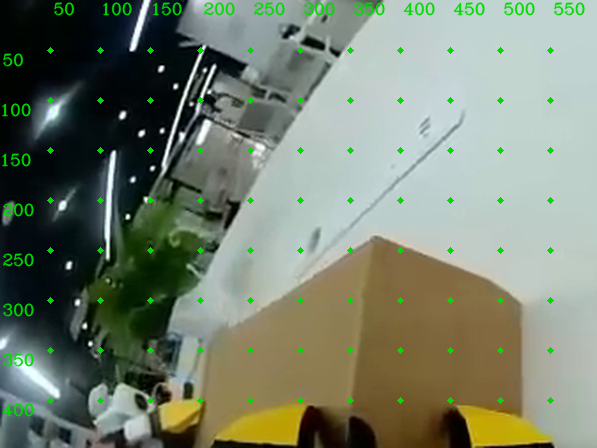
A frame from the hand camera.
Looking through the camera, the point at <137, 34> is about 13 ft away.
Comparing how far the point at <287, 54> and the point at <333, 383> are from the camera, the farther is the point at <287, 54>.
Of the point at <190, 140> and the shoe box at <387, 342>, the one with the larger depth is the point at <190, 140>.
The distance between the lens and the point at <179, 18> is 16 ft.
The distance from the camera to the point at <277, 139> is 11 ft.
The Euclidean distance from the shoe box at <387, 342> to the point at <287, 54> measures 10 ft.
